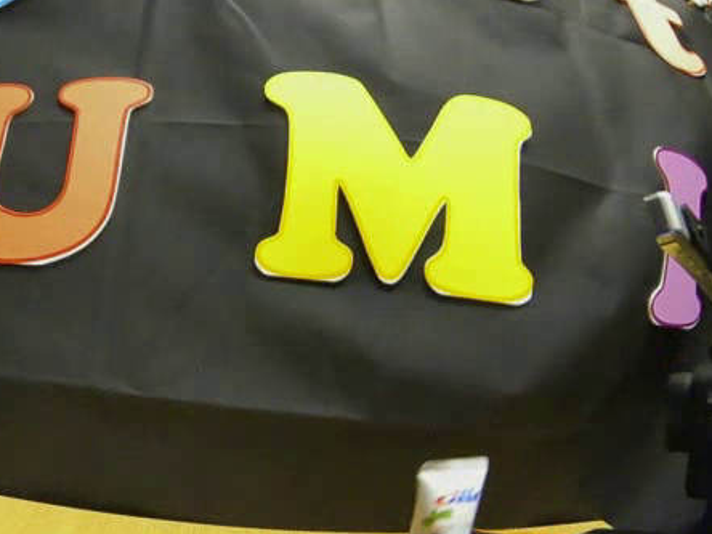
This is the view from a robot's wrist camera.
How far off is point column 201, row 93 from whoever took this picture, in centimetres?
The depth is 57.9 centimetres.

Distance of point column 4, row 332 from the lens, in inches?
18.1 inches from the camera.

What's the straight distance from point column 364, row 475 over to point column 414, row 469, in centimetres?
6.2 centimetres

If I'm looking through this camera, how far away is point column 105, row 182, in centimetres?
About 53.0 centimetres from the camera.

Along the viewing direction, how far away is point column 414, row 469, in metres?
The camera is 0.562 metres from point column 414, row 469.

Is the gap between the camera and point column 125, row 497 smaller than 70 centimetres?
Yes.

